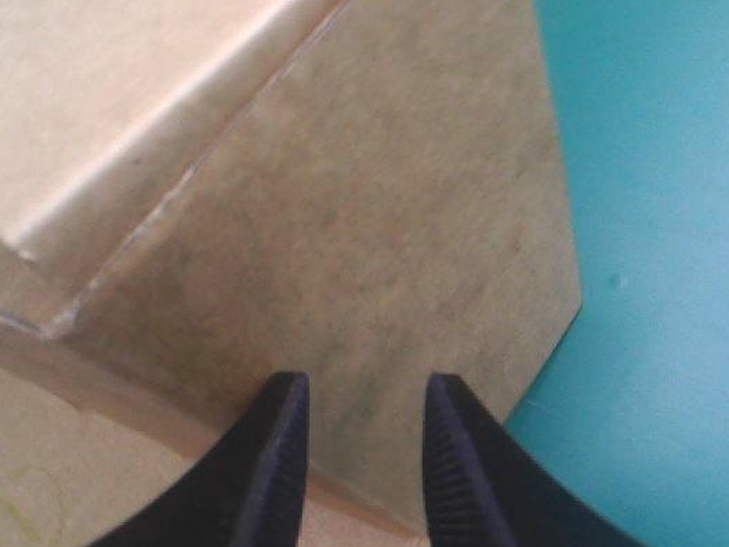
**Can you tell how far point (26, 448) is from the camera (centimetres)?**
34.3

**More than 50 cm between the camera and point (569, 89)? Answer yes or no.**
No.

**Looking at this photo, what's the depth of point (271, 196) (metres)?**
0.097

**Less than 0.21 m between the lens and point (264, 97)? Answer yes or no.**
Yes.

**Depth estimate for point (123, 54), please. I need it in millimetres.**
85

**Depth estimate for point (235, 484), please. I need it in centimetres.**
8.3

